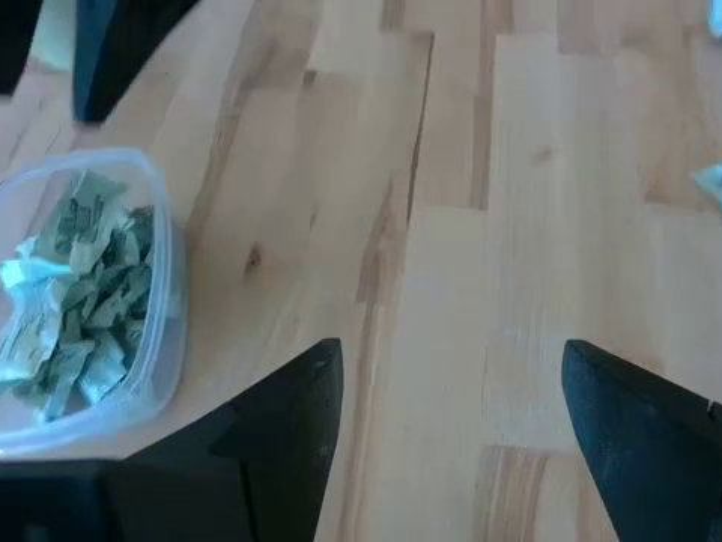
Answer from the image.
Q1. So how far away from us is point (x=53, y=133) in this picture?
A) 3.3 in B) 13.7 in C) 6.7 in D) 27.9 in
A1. B

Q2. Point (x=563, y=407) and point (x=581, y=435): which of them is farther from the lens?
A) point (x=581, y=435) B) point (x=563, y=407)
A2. B

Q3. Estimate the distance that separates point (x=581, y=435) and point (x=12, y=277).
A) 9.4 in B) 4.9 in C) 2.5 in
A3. A

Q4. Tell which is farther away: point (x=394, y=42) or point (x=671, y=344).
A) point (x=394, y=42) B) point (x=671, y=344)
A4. A

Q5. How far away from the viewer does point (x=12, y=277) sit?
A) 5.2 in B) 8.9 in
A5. B

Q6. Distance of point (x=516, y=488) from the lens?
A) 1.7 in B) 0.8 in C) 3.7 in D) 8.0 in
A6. D

